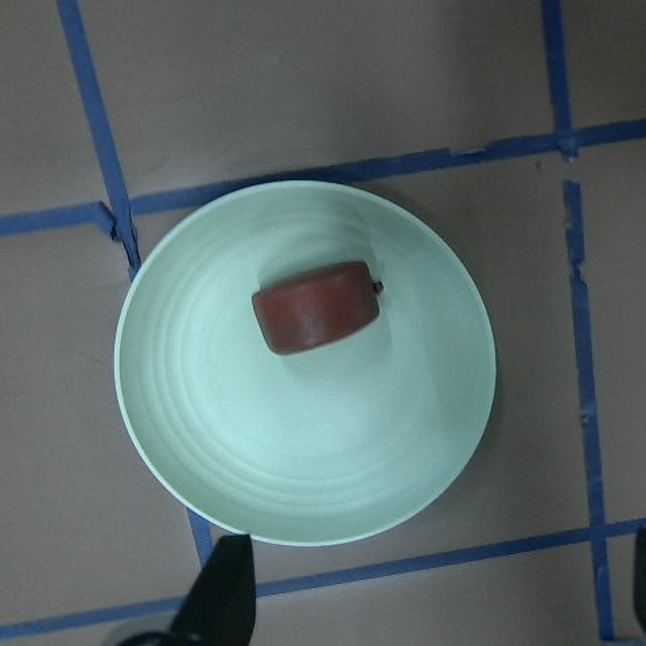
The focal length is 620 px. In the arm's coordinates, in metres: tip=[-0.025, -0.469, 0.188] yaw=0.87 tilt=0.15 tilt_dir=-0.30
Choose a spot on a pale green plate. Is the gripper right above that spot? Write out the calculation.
Pale green plate: at (326, 444)
Spot straight below the gripper: (392, 343)
Gap right in the picture ≈ -0.038 m
Gap up in the picture ≈ -0.060 m
Picture right, in the arm's axes = (cos(yaw), sin(yaw)) = (cos(0.87), sin(0.87)) = (0.645, 0.764)
Picture up, in the arm's axes = (-sin(yaw), cos(yaw)) = (-0.764, 0.645)
Move = gap right · picture right + gap up · picture up = -0.038 · (0.645, 0.764) + (-0.060) · (-0.764, 0.645) = (0.021, -0.068) m
Target = tip + move = (-0.025, -0.469) + (0.021, -0.068) = (-0.004, -0.537) m
Distance to move = √(0.021² + (-0.068)²) = 0.071 m
Lined up (within 0.02 m)? 0.071 ≥ 0.02, so no
